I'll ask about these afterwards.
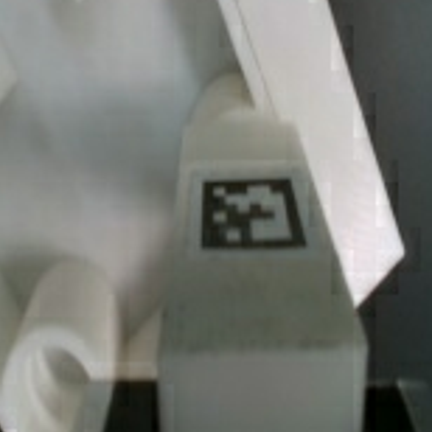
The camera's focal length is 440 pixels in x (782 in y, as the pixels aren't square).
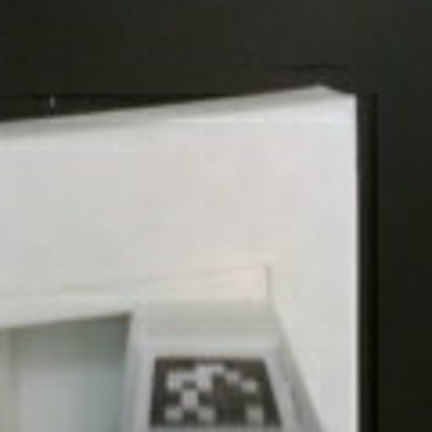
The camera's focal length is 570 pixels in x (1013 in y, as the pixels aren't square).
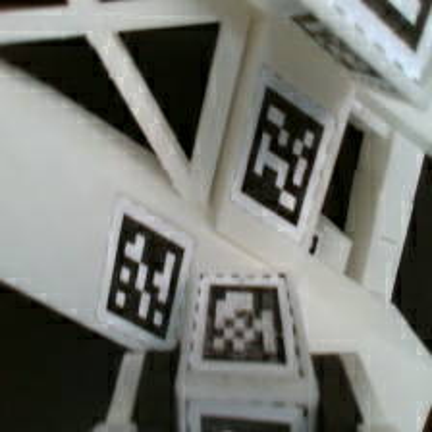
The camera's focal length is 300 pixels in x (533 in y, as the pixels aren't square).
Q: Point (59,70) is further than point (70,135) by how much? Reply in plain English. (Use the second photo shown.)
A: By about 27 millimetres.
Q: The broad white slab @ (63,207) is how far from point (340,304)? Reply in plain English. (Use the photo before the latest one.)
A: I get 64 millimetres.
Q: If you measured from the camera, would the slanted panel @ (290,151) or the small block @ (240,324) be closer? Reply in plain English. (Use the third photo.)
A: The small block is closer.
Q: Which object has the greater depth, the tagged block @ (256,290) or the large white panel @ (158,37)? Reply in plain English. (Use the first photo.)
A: The large white panel is deeper.
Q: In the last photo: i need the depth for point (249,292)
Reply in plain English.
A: Close to 79 millimetres.
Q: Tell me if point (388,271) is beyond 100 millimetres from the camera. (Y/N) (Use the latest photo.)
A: Y
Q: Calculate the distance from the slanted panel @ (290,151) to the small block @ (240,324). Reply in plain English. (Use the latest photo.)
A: About 38 millimetres apart.
